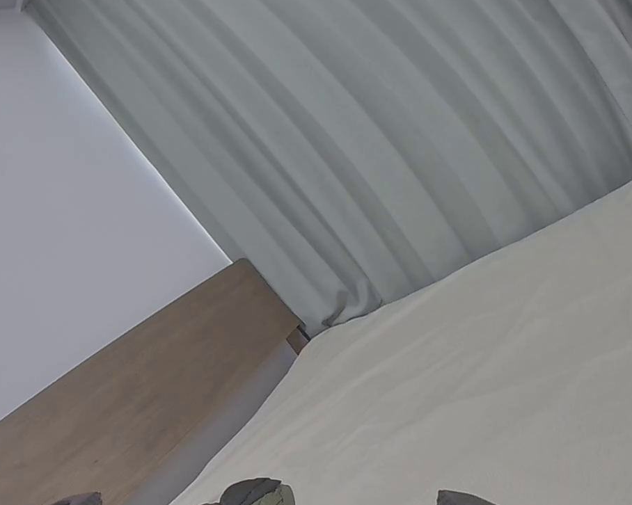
> Please give distance of the surface at (x=324, y=400) from the surface at (x=533, y=150). (Unit: mm)
906
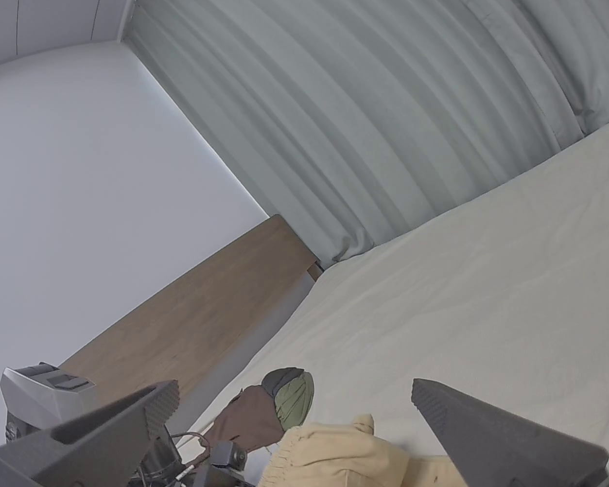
> Please give distance of the surface at (x=266, y=261) from the surface at (x=187, y=92). (Unit: mm)
1229
